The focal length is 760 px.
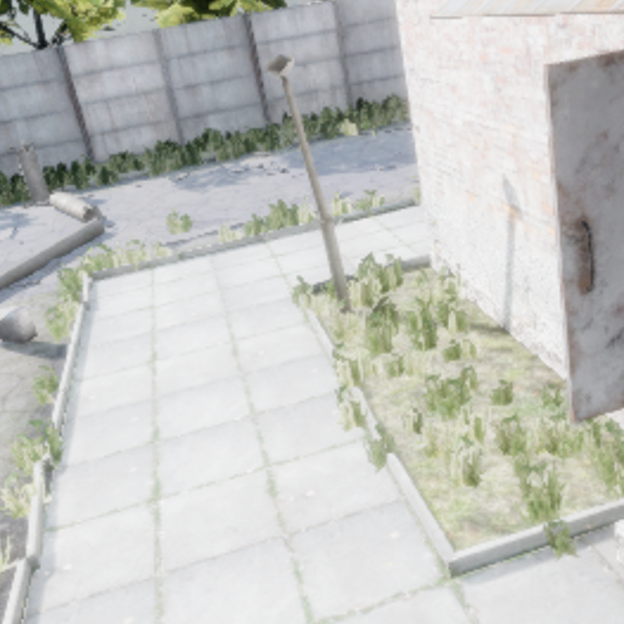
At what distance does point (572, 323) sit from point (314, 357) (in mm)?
4810

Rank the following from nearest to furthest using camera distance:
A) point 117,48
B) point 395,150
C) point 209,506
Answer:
point 209,506 < point 395,150 < point 117,48

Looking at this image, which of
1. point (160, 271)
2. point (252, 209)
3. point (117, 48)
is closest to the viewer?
point (160, 271)

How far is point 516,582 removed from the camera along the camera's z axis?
17.0ft

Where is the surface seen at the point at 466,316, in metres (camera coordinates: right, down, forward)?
(1.90, 0.03, 9.14)

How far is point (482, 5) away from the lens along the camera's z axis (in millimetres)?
3401

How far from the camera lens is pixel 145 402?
8.71m

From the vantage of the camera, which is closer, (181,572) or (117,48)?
(181,572)

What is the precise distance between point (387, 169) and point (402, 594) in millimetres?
12848

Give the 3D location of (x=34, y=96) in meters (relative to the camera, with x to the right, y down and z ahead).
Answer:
(-8.46, -6.73, 23.66)

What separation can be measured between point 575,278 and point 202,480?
4107 mm

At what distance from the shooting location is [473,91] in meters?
7.76

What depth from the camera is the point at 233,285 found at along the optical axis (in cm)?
1171

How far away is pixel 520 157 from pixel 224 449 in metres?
3.99

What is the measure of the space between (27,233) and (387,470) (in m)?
13.3

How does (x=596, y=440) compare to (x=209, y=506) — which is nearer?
(x=596, y=440)

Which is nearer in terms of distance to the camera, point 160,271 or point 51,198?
point 160,271

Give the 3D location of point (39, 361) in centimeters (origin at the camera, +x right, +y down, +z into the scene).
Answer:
(-357, 62, 1038)

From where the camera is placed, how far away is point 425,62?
29.3 feet

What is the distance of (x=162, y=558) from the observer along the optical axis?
20.3ft

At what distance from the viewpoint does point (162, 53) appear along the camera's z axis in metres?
24.0

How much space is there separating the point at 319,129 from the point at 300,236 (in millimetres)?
11183

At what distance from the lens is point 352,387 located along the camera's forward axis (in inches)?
307
